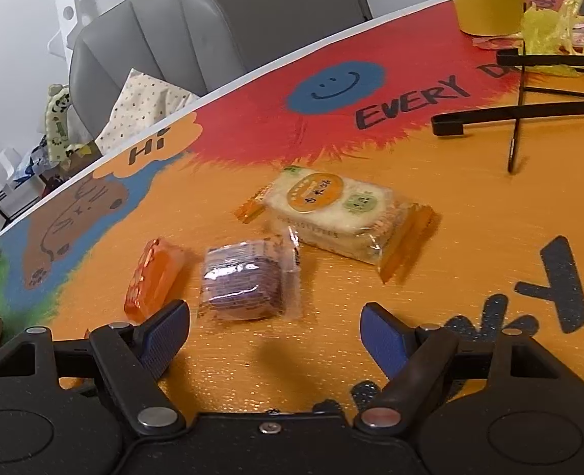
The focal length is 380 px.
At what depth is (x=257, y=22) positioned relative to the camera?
62.89 inches

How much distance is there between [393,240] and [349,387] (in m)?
0.069

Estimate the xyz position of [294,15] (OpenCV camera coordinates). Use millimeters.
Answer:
(25, -1057, 1609)

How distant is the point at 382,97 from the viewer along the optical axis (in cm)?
28.5

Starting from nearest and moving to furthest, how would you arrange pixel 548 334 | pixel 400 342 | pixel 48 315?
pixel 400 342 → pixel 548 334 → pixel 48 315

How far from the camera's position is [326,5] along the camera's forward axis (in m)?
1.598

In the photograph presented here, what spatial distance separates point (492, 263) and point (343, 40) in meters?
0.336

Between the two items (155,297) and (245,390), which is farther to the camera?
(155,297)

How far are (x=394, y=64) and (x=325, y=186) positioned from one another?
0.618 ft

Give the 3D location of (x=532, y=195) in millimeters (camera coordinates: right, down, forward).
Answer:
(129, -20, 173)

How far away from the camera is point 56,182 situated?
176.8cm

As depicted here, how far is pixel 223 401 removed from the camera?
0.168 m

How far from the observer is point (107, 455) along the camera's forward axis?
4.5 cm

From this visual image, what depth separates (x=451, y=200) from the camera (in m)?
0.195

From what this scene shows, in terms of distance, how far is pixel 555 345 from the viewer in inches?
4.91

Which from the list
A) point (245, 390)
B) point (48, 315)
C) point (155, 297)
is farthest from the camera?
point (48, 315)

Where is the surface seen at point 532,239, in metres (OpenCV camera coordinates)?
(0.117, 0.002, 0.159)

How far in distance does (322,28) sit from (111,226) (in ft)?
5.672

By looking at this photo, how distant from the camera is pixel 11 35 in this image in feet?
4.208

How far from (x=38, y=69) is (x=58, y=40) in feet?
0.766

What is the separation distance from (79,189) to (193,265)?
0.889 feet

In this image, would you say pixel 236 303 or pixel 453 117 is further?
pixel 453 117

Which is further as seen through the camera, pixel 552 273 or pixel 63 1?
pixel 63 1
